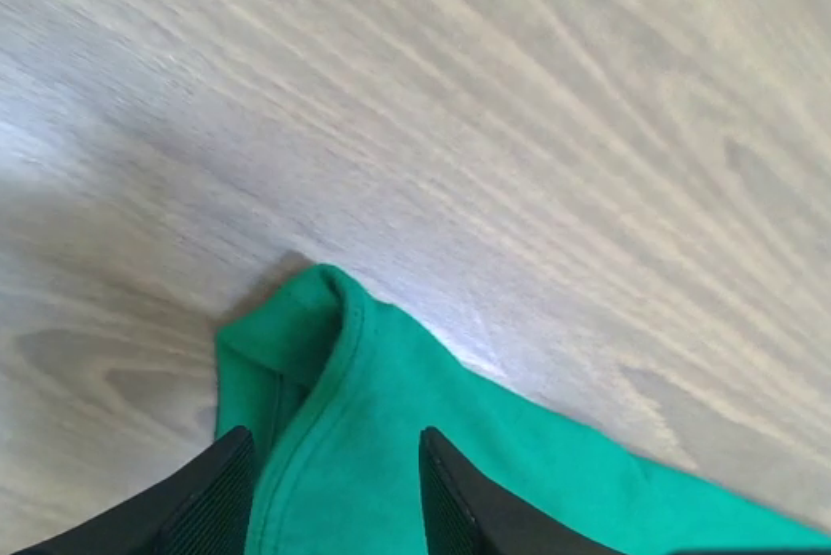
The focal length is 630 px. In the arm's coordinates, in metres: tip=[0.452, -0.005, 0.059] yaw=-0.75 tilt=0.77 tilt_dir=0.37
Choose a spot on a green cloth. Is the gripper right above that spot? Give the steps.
Green cloth: pixel (334, 379)
Going straight down, the gripper lands at: (286, 391)
Offset right in the picture ≈ 0.012 m
Offset up in the picture ≈ 0.005 m
Picture right, in the arm's axes = (cos(yaw), sin(yaw)) = (cos(-0.75), sin(-0.75)) = (0.732, -0.682)
Picture up, in the arm's axes = (-sin(yaw), cos(yaw)) = (0.682, 0.732)
Move = offset right × picture right + offset up × picture up = 0.012 × (0.732, -0.682) + 0.005 × (0.682, 0.732) = (0.012, -0.005) m
New position = tip + move = (0.452, -0.005) + (0.012, -0.005) = (0.464, -0.010) m
Length of the move = √(0.012² + (-0.005)²) = 0.013 m
Lined up (within 0.02 m)? 0.013 < 0.02, so yes
